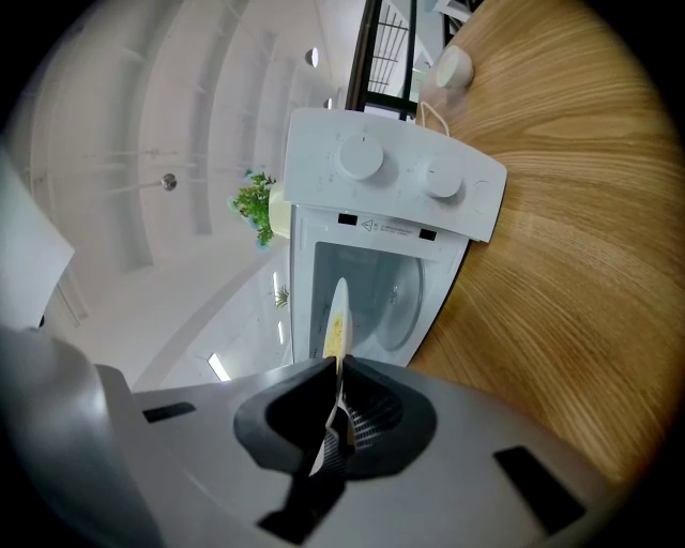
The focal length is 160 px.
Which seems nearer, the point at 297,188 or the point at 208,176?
the point at 297,188

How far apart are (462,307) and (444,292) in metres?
0.035

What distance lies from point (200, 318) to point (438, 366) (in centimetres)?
182.1

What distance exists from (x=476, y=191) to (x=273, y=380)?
228 millimetres

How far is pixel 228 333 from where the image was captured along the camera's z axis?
9.662ft

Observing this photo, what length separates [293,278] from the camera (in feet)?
0.705

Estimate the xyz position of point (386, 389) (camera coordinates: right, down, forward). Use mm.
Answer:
(21, 53, 66)

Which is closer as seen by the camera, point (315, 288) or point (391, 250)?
point (391, 250)

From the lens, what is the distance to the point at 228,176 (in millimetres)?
2438

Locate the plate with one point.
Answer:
[337,324]

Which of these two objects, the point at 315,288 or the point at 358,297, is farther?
the point at 358,297

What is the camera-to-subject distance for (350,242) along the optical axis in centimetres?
19.1

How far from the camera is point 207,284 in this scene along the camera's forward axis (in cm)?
152.0

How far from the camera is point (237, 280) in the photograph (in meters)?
1.807

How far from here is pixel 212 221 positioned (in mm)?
2404

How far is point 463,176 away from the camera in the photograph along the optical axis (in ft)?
0.393

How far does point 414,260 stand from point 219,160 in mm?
3688

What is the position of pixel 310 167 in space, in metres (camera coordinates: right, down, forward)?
(-0.028, -0.099, 0.127)
